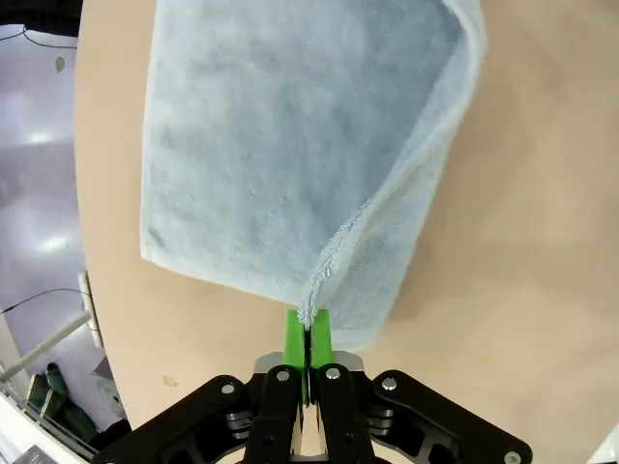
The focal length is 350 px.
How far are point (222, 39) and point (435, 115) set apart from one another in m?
0.156

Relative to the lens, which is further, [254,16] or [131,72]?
[131,72]

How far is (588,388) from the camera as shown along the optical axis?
0.733 feet

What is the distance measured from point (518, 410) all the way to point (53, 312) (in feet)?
8.382

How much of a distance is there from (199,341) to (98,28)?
0.315m

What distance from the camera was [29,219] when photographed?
1.690m

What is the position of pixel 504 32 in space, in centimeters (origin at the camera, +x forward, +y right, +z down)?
(16.9, 12.4, -13.0)

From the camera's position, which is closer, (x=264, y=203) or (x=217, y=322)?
(x=264, y=203)

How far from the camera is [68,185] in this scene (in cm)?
149.3

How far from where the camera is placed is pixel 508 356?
237 millimetres

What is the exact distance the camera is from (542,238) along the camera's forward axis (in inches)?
8.01

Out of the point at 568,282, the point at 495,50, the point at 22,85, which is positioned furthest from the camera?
the point at 22,85

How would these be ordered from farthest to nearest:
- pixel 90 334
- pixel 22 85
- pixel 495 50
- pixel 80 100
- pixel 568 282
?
pixel 90 334, pixel 22 85, pixel 80 100, pixel 568 282, pixel 495 50

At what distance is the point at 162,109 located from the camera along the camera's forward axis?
248 mm

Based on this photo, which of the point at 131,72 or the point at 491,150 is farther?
the point at 131,72

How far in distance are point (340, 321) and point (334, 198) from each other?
9.1 centimetres

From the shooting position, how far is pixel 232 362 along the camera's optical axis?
0.311 m

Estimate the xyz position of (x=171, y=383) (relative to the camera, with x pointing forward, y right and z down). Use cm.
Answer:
(35.1, -15.3, 16.3)

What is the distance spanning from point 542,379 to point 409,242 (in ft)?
0.576

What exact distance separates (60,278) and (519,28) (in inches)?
91.11

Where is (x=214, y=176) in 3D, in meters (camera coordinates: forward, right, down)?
(0.254, -0.070, -0.046)

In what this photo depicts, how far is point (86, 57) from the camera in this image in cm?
25.4

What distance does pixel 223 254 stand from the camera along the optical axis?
274 millimetres
